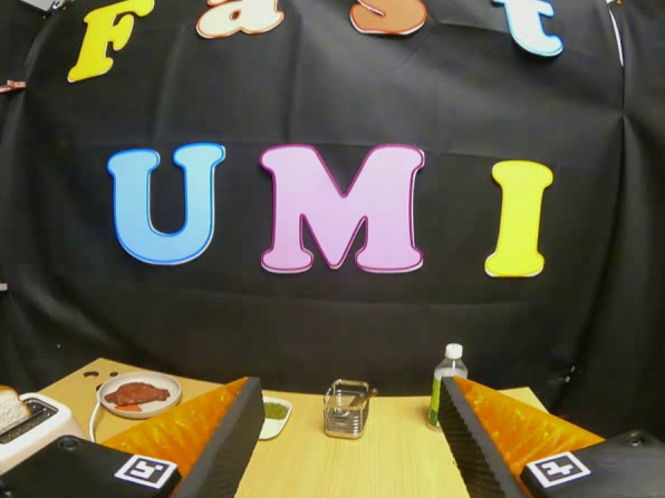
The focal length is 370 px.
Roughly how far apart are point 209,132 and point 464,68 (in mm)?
636

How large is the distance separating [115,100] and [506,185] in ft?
3.423

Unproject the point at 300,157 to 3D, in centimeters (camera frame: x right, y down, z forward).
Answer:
(-7.2, -22.9, 77.7)

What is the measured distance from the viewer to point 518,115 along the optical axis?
2.423 ft

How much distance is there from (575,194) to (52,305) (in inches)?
59.41

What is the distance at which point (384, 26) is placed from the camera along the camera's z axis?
746 mm

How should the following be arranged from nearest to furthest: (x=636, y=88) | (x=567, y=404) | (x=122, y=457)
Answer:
(x=122, y=457)
(x=636, y=88)
(x=567, y=404)

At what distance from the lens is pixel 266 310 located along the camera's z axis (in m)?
0.822

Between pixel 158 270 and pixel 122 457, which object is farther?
pixel 158 270

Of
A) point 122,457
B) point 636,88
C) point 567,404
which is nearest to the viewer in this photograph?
point 122,457

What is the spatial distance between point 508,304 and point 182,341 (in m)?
0.807

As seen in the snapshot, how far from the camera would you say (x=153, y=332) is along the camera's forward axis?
856 millimetres

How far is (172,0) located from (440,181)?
0.986m

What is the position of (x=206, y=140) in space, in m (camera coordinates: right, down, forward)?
(-0.300, -0.287, 0.793)

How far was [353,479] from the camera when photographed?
0.473m

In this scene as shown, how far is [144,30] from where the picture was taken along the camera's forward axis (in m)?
0.774

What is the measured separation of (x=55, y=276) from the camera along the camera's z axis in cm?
86.9

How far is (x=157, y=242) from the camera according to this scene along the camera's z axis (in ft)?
2.715

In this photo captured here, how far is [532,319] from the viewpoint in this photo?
0.791 meters

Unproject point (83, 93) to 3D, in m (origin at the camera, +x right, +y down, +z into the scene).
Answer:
(-0.754, -0.513, 0.803)

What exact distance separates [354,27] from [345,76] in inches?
6.83

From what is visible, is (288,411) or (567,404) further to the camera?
(567,404)
